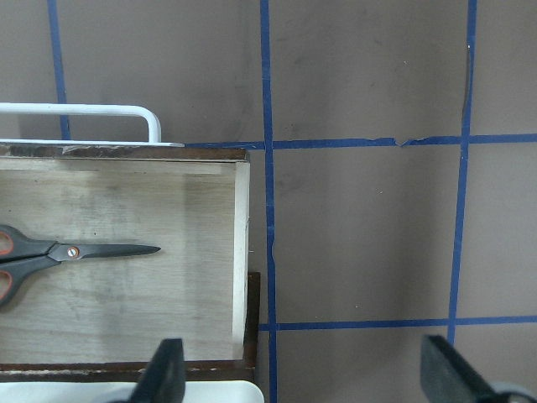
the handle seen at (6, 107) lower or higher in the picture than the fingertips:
higher
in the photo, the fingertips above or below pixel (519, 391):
above
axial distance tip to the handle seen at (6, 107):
165 mm
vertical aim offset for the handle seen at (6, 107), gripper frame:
121 mm up
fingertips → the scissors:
299 mm
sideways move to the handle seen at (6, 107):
226 mm left
